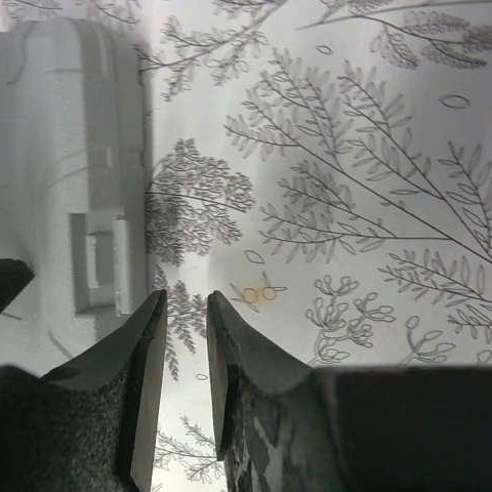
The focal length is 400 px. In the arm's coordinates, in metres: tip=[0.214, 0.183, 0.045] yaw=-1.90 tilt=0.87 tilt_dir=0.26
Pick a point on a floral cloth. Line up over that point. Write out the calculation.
Floral cloth: pixel (329, 159)
Where the gripper would land: (234, 278)
Gap right in the picture ~ 0.039 m
Gap up in the picture ~ 0.051 m
Picture right, in the arm's axes = (cos(yaw), sin(yaw)) = (cos(-1.90), sin(-1.90)) = (-0.323, -0.946)
Picture up, in the arm's axes = (-sin(yaw), cos(yaw)) = (0.946, -0.323)
Move = gap right * picture right + gap up * picture up = 0.039 * (-0.323, -0.946) + 0.051 * (0.946, -0.323) = (0.036, -0.053) m
Target = tip + move = (0.214, 0.183) + (0.036, -0.053) = (0.250, 0.130) m
Distance to move = sqrt(0.036**2 + (-0.053)**2) = 0.064 m
Lined up before moving (within 0.02 m)? 0.064 >= 0.02, so no
